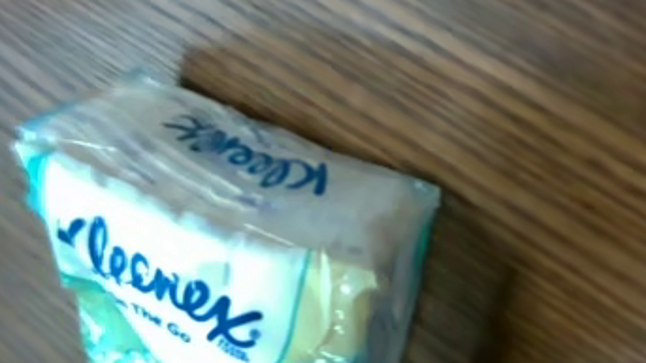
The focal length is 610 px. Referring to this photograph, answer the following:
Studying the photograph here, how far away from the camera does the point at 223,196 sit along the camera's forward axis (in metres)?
0.077

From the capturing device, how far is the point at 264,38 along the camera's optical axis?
84 mm

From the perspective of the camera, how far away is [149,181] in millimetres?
78

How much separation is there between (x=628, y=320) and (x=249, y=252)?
48 millimetres

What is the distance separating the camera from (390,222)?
0.075 metres

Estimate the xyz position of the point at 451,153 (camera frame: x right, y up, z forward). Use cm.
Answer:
(1.6, 0.4, 7.8)

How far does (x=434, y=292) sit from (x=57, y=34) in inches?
3.05

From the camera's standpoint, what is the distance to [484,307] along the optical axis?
8.7 centimetres

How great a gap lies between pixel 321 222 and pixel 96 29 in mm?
55

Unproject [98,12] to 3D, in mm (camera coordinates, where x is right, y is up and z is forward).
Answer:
(-36, 27, 99)

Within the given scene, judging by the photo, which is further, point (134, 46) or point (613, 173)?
point (134, 46)

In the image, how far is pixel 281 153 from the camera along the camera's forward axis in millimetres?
84

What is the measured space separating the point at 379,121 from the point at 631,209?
0.032 metres

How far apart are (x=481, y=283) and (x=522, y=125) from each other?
2.5 cm

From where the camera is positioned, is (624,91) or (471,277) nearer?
(624,91)

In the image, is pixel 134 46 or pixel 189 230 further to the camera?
pixel 134 46

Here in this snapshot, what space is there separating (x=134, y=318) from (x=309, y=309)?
0.090 feet

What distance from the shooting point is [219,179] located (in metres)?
0.079

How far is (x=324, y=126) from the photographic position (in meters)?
0.086

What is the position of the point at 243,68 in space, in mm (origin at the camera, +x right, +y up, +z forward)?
(-11, 16, 89)

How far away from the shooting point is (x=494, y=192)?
0.253 feet
